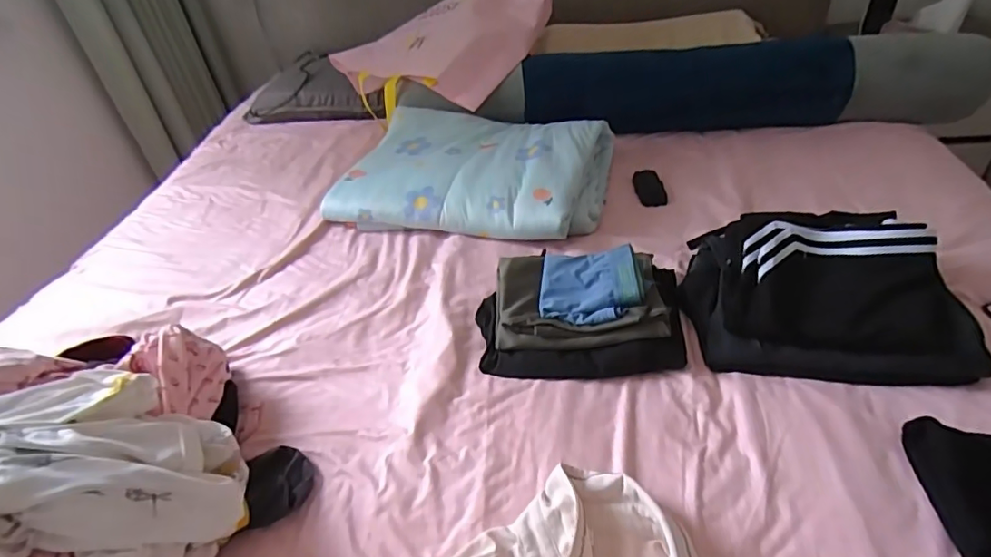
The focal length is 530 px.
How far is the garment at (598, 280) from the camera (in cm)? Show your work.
Endpoints: (540, 284), (644, 284)
Physical span: about 14.9 cm
Apparent span = 644 - 540 = 104 px
Depth = focal length * physical span / apparent span = 530 * 14.9 / 104 = 75.9 cm
